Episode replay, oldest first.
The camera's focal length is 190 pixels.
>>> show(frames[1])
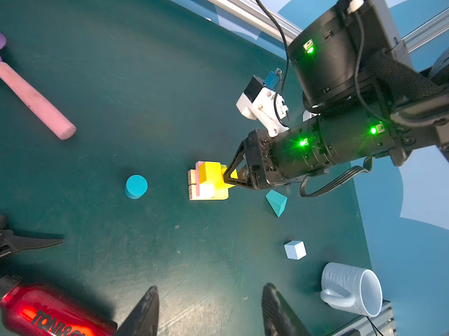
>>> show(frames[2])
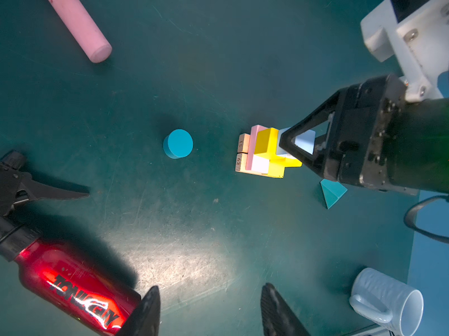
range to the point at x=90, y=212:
20cm
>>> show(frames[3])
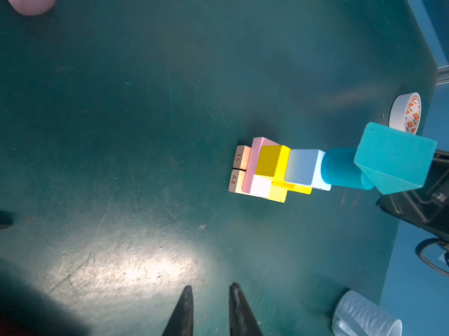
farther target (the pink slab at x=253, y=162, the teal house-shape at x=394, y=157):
the pink slab
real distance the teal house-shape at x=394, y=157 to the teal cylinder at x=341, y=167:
3cm
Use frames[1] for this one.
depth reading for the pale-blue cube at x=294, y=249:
41cm
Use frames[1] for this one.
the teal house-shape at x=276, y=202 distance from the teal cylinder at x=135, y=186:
30cm
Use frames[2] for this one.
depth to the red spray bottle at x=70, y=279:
15cm
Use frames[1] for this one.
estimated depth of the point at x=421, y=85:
15cm
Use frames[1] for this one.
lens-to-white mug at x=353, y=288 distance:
41cm
